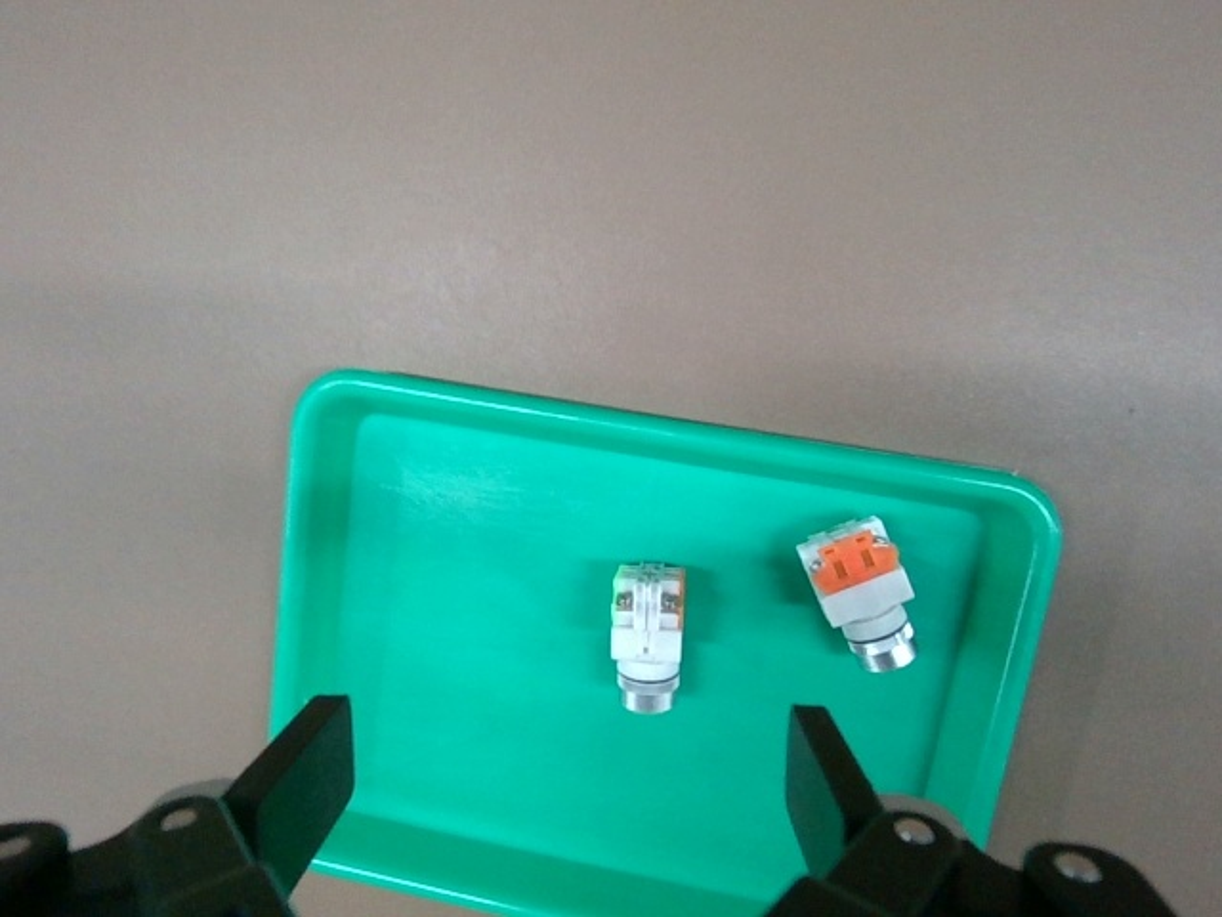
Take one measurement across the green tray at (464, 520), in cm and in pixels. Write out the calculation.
Physical size ≈ 33.4 cm
Opposite edges: (281, 617), (1012, 734)
Apparent size = √((1012 - 281)² + (734 - 617)²) = 740 px
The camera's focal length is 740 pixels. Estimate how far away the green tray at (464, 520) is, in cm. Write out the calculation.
Depth = focal length × physical size / apparent size = 740 × 33.4 / 740 = 33.4 cm
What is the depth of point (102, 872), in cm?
10.2
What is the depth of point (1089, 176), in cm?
30.4
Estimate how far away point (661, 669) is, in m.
0.32
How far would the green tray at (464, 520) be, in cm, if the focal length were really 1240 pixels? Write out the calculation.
Depth = focal length × physical size / apparent size = 1240 × 33.4 / 740 = 56.0 cm
